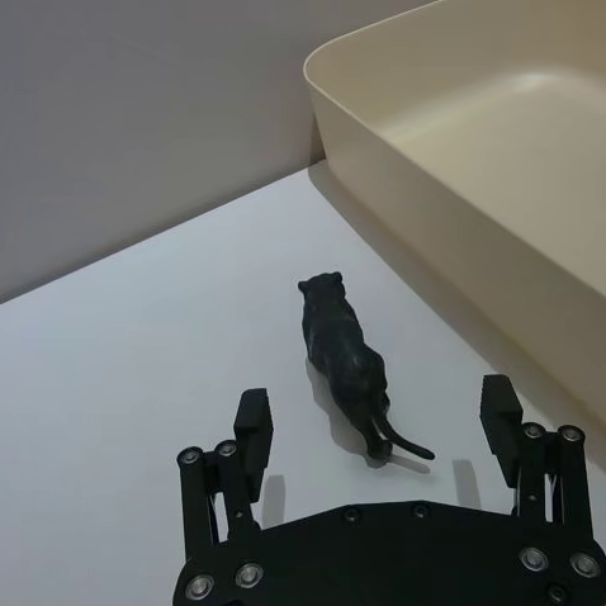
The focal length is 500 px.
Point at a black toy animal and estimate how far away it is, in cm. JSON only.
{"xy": [340, 354], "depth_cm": 22.3}
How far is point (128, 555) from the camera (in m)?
0.210
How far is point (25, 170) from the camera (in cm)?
25.7
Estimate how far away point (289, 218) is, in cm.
34.4
